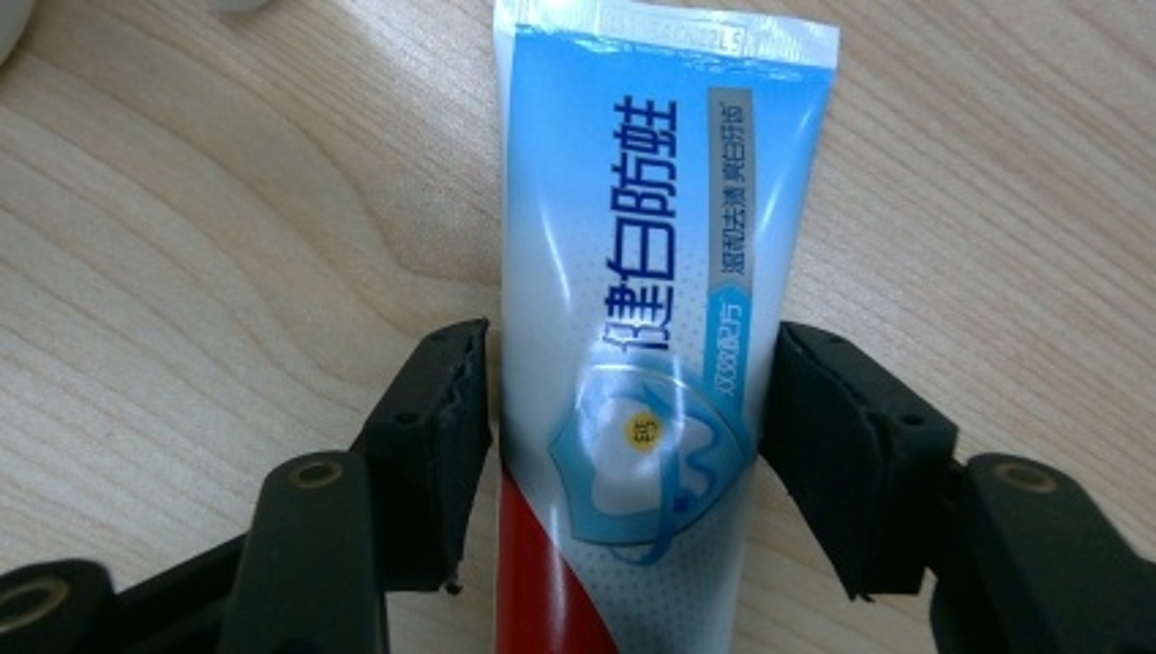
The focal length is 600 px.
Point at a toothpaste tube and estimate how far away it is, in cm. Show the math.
Position in the image: (663, 99)
Endpoints: (503, 327), (775, 327)
Size in pixels = 775 - 503 = 272 px
True size ~ 3.8 cm
Distance = focal length * true size / size in pixels = 600 * 3.8 / 272 = 8.4 cm
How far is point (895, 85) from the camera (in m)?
0.108
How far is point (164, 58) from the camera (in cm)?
10.3
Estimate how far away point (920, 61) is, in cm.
10.8
